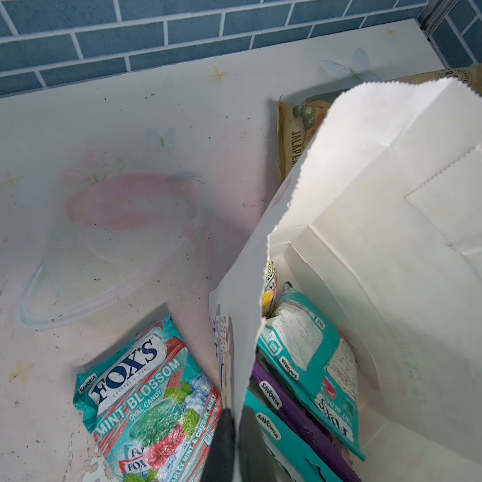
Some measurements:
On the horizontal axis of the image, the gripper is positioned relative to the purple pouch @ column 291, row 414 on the left.
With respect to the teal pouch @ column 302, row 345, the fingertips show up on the left side of the frame.
